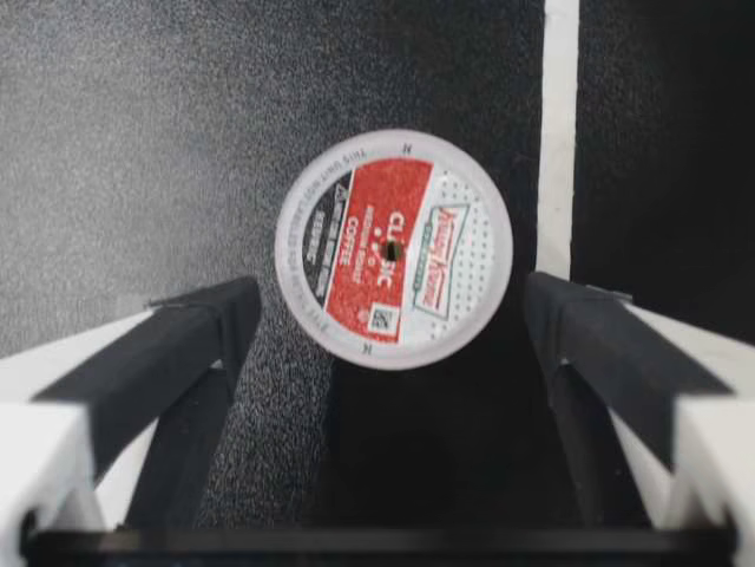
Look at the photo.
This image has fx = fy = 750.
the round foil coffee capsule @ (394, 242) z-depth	16.5 cm
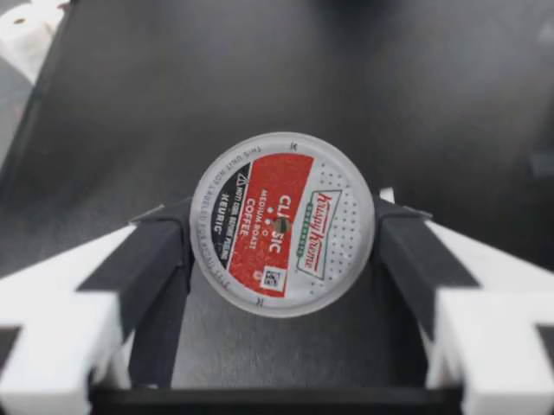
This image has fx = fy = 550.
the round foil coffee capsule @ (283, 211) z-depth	11.3 cm
